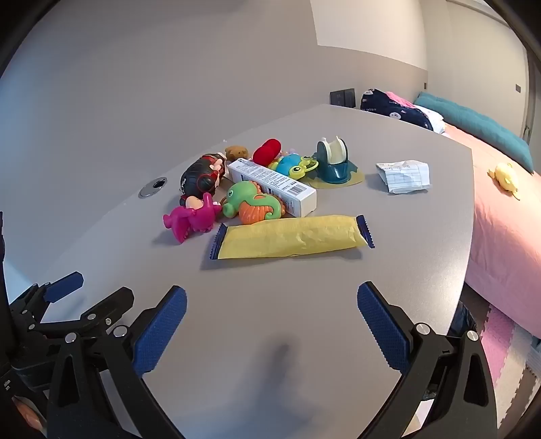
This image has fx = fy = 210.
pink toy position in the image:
(192, 217)
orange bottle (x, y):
Not in this picture.
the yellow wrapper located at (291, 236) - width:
3.6 cm.
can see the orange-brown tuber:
No.
